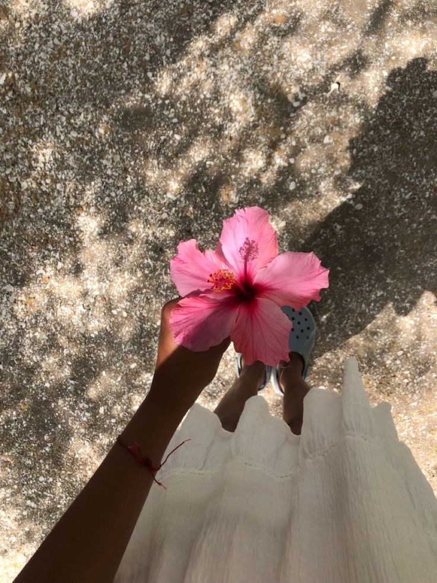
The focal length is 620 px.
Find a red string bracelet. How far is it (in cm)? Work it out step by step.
Pixel: (146, 460)
Opposite edges: (117, 442), (164, 463)
Size in the image = sqrt((164 - 117)**2 + (463 - 442)**2) = 51 px
Real size ~ 5.4 cm
Distance from the camera = focal length * real size / size in the image = 620 * 5.4 / 51 = 65.6 cm
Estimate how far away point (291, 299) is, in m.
0.674
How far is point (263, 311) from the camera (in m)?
0.674
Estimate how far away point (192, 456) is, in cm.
72.5
